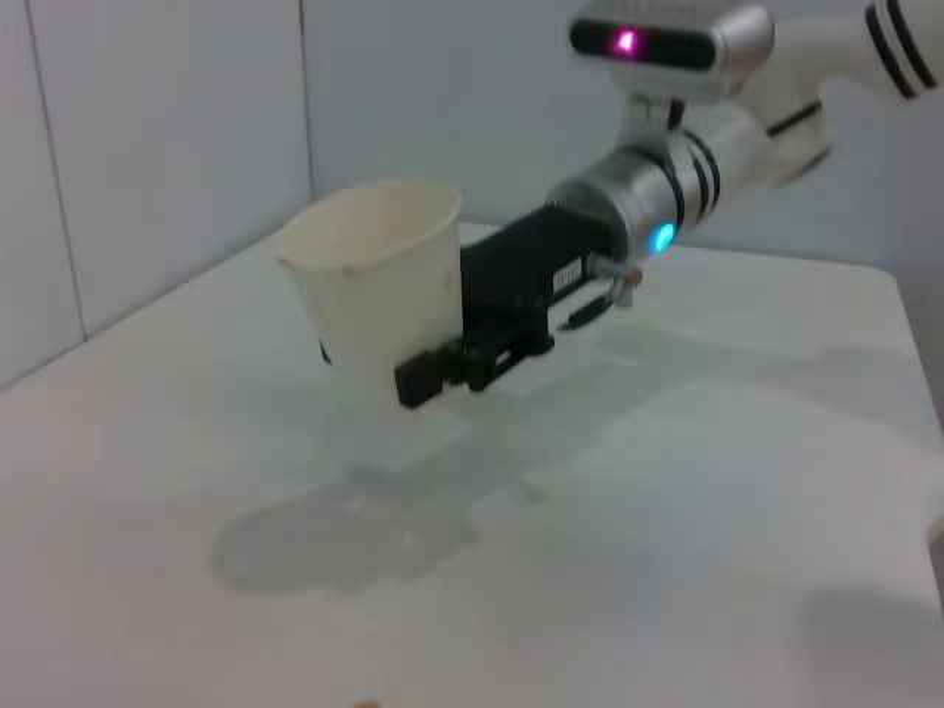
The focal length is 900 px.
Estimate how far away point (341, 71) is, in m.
0.904
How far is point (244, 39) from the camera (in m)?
0.794
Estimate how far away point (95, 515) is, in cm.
47.1
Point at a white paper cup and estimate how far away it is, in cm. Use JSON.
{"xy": [378, 291], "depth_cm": 34.3}
